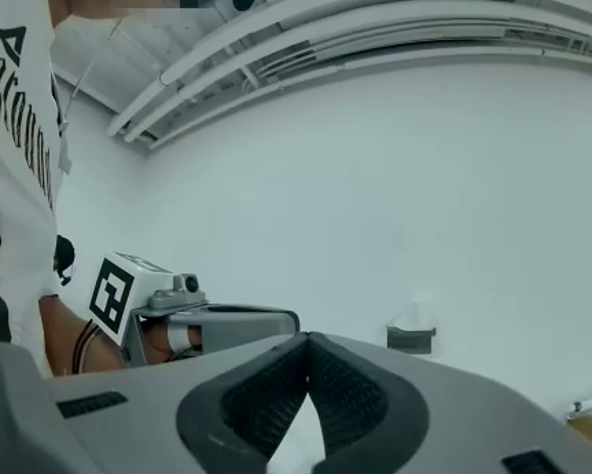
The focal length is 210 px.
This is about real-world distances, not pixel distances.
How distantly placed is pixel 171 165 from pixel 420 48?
2.043 m

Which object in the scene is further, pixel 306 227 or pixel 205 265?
pixel 205 265

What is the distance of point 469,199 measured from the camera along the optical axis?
69.8 centimetres

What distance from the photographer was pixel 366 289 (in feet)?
2.640

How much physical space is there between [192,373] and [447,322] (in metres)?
0.891

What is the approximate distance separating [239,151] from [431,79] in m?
1.259

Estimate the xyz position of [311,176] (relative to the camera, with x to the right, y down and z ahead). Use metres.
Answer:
(0.076, -0.308, 1.024)

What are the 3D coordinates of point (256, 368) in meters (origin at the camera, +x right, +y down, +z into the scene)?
(-0.016, 0.051, 0.072)

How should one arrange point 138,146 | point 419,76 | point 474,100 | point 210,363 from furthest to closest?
point 138,146 > point 419,76 > point 474,100 > point 210,363

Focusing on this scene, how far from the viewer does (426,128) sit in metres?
0.825

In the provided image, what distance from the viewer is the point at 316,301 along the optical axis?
87.9 cm

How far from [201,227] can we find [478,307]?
4.927 feet

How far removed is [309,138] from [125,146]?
192.2cm

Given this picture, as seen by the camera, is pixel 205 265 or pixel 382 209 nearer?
pixel 382 209

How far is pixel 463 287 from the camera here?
65.0 cm

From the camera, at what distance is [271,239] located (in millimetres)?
1038

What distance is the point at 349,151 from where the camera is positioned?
3.175ft

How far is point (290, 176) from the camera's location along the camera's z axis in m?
1.075

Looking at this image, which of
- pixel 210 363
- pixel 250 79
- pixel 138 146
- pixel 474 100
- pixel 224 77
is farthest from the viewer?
pixel 138 146

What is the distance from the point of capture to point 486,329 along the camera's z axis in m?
0.579

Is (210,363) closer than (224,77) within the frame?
Yes

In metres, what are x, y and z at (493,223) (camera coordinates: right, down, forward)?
(0.802, -0.048, 0.639)

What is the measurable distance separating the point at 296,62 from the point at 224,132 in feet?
2.325
